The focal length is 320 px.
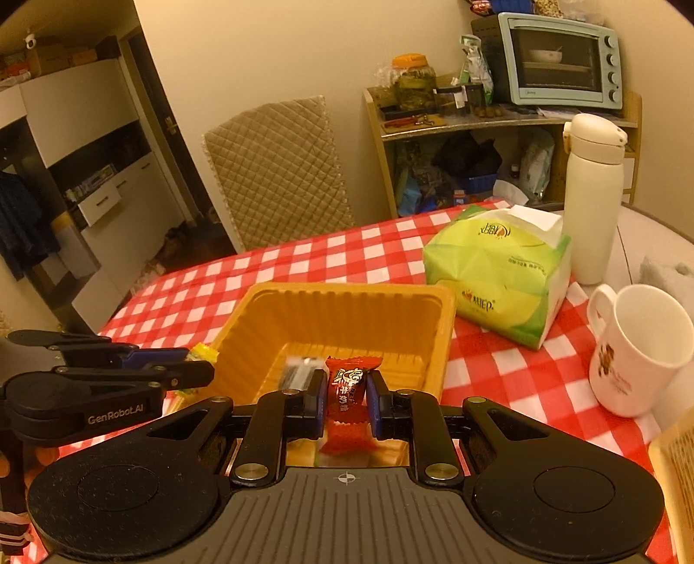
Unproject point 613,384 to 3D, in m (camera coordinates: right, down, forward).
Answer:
(0.203, 0.065, 0.179)

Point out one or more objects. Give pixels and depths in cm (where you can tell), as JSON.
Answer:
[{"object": "white mug", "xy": [642, 352]}, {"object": "red candy", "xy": [349, 401], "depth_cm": 13.4}, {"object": "silver-black wrapper", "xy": [299, 373], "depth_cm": 29.6}, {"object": "white bottle", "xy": [594, 200], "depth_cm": 24.4}, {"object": "green tissue pack", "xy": [499, 278], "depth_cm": 25.8}, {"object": "basket", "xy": [347, 313], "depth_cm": 31.4}]

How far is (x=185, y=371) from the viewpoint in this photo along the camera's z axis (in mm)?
189

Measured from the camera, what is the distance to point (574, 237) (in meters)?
0.283

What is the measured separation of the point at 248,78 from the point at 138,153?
2.149m

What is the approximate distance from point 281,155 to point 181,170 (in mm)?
2400

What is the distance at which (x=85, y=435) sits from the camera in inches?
3.90

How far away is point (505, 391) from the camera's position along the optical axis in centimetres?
24.9

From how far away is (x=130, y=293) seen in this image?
207.2cm

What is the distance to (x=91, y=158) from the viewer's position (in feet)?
5.981

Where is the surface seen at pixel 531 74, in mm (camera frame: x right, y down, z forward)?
(538, -660, 659)

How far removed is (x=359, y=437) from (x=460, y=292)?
0.158 metres

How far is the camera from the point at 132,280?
213.6 cm

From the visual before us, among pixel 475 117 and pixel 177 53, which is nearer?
pixel 475 117

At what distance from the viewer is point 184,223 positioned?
2.877 meters

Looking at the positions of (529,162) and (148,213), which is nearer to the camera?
(529,162)

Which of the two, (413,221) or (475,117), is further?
(475,117)

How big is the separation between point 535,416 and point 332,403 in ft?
0.631
